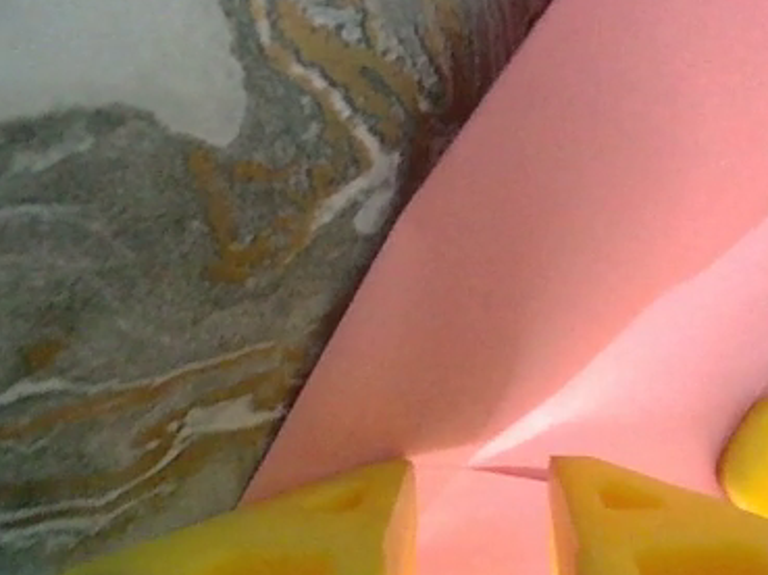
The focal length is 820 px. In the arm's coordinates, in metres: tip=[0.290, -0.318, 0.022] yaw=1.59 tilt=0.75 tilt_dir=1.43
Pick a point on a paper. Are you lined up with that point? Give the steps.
Paper: at (725, 111)
Spot straight below the gripper: (453, 482)
Offset right in the image ~ 0.045 m
Offset up in the image ~ 0.033 m
Image right, in the arm's axes = (cos(yaw), sin(yaw)) = (cos(1.59), sin(1.59)) = (-0.019, 1.000)
Image up, in the arm's axes = (-sin(yaw), cos(yaw)) = (-1.000, -0.019)
Move = offset right * image right + offset up * image up = 0.045 * (-0.019, 1.000) + 0.033 * (-1.000, -0.019) = (-0.034, 0.044) m
Goal = tip + move = (0.290, -0.318) + (-0.034, 0.044) = (0.256, -0.274) m
Distance to move = sqrt((-0.034)**2 + 0.044**2) = 0.056 m
Lined up (within 0.02 m)? 0.056 >= 0.02, so no
